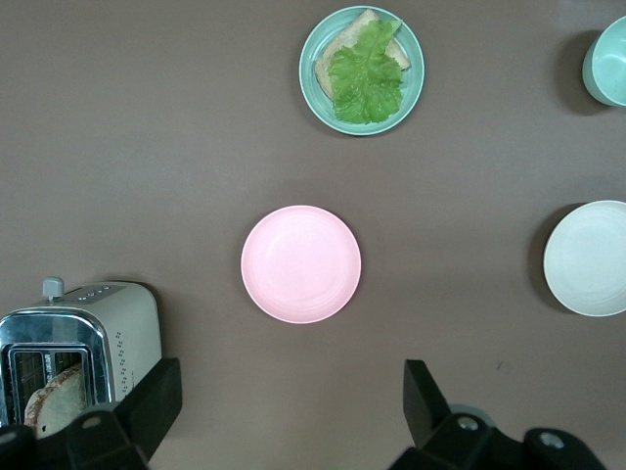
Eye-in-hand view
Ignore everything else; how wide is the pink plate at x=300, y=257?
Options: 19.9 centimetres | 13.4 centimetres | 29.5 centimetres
19.9 centimetres
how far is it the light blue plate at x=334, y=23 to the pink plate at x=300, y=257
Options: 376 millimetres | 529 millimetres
376 millimetres
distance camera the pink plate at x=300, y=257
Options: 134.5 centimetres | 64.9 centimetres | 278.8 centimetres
64.9 centimetres
